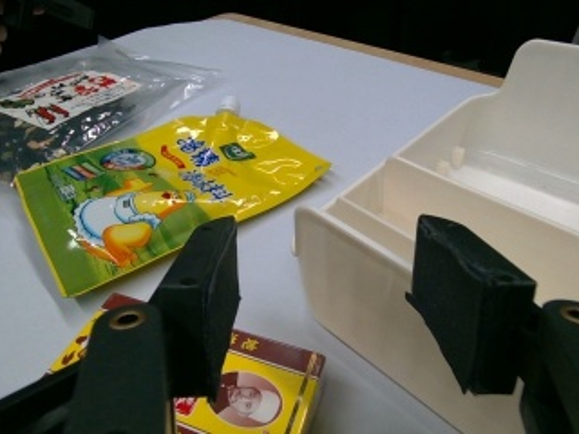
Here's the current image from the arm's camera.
Relative to the camera, the cream container at 561,170 sits at a depth of 28.3 centimetres.
The 3D distance between the cream container at 561,170 and the surface at 18,264 comes to 38.6 centimetres.
The distance between the lens and the surface at 18,264 is 26.3 centimetres.
Seen from the camera, of the surface at 386,386 and the surface at 431,344 the further one is the surface at 386,386.
The straight-line distance between the surface at 462,333 and the surface at 442,387 is 9.5 centimetres.
The surface at 462,333 appears at a camera distance of 7.7 centimetres.
